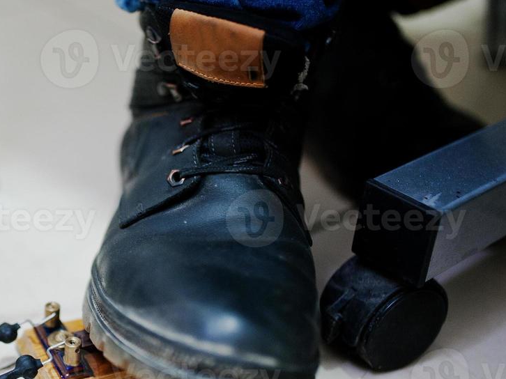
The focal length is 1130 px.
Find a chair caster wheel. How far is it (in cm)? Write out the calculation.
Location: (380, 316)
Opposite edges: (321, 300), (439, 330)
Apparent size = sqrt((439 - 321)**2 + (330 - 300)**2) = 122 px
Physical size ~ 6.2 cm
Distance from the camera = focal length * physical size / apparent size = 1130 * 6.2 / 122 = 57.4 cm
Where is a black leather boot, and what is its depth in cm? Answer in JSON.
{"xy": [210, 221], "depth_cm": 54.8}
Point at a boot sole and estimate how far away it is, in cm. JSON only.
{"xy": [178, 377], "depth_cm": 49.6}
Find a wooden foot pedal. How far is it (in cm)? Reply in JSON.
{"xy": [72, 364], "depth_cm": 57.0}
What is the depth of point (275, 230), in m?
0.55
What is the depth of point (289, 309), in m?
0.51
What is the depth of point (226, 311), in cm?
49.8
